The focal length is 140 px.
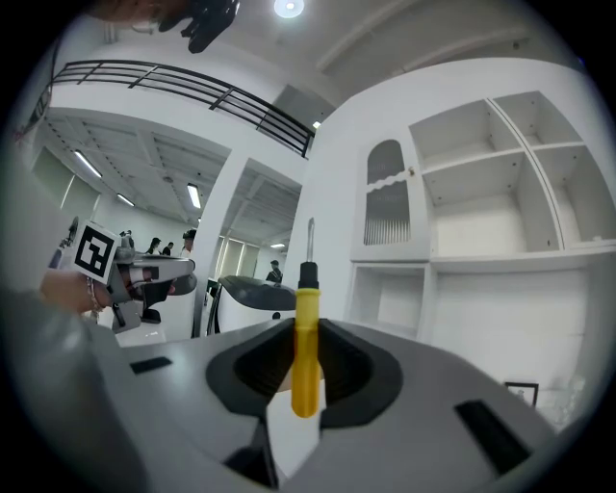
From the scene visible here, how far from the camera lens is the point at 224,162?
6.118ft

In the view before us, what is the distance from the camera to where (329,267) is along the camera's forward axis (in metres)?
1.030

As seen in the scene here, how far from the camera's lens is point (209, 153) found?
167.6 centimetres

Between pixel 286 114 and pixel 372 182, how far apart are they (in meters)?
2.604

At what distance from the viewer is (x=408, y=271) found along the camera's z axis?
0.464 metres

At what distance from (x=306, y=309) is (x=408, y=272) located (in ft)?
1.773

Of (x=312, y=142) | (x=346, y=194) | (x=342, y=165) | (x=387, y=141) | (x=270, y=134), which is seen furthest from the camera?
(x=312, y=142)

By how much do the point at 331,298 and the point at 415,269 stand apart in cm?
62.0

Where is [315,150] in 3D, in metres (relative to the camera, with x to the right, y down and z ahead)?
(0.093, -1.451, 1.937)

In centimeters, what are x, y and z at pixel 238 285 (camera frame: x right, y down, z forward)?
(-40.8, 21.9, 77.4)

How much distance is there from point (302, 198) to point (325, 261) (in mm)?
1011

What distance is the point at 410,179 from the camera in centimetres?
44.0

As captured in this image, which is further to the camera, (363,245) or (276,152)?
(276,152)

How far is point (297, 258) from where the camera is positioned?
56.94 inches

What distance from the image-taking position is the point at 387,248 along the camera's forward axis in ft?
1.517

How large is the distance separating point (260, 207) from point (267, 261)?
288.7 cm

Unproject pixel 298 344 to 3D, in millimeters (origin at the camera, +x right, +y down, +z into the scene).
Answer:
(-8, 74, 99)

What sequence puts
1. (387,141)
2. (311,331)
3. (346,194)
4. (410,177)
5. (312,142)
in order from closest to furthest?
(311,331), (410,177), (387,141), (346,194), (312,142)

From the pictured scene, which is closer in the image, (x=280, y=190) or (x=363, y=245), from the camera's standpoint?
(x=363, y=245)

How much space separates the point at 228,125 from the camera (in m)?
1.311

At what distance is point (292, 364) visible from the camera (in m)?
0.096

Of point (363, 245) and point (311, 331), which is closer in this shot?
point (311, 331)

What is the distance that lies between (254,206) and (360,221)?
3195mm
